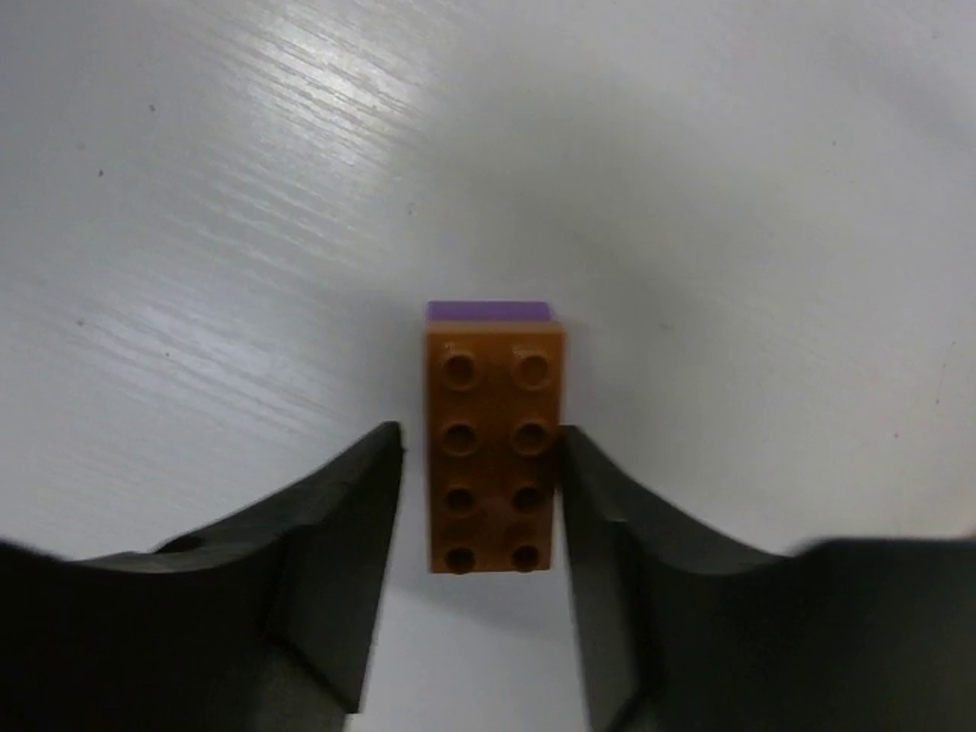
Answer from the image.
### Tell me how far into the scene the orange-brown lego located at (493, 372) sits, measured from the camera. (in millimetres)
130 millimetres

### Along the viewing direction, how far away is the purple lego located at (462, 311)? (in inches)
5.9 inches

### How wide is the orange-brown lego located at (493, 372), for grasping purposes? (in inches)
1.1 inches

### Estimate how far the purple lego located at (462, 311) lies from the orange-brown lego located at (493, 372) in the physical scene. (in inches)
1.0 inches

